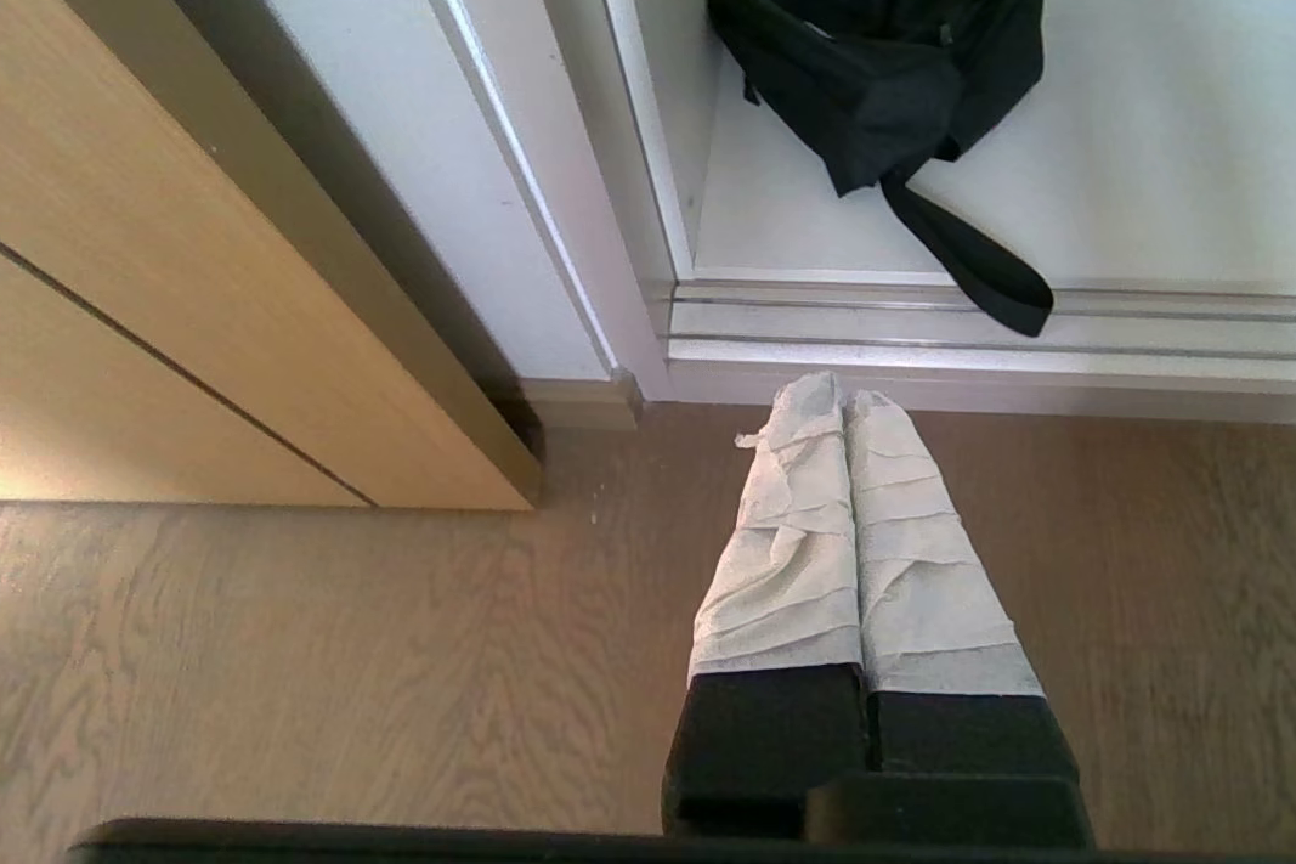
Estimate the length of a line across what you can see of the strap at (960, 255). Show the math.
Actual size ≈ 18.9 cm
Opposite edges: (888, 204), (1047, 317)
Size in pixels = √((1047 - 888)² + (317 - 204)²) = 195 px
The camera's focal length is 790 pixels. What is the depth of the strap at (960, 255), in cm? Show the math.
Distance = focal length · actual size / size in pixels = 790 · 18.9 / 195 = 76.6 cm
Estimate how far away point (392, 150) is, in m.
0.491
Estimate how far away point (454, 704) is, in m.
0.680
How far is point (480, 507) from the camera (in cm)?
75.2
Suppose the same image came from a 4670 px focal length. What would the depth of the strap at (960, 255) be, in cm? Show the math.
Distance = focal length · actual size / size in pixels = 4670 · 18.9 / 195 = 452.6 cm
